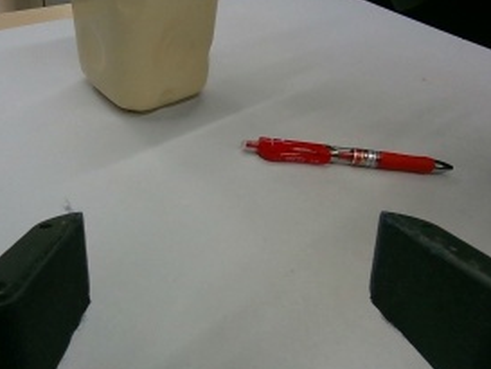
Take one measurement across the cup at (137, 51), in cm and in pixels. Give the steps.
Actual size ≈ 9.8 cm
Edges: (78, 51), (209, 51)
Size in the image = 209 − 78 = 131 px
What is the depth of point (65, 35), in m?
0.383
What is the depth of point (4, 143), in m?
0.257
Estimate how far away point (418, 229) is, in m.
0.084
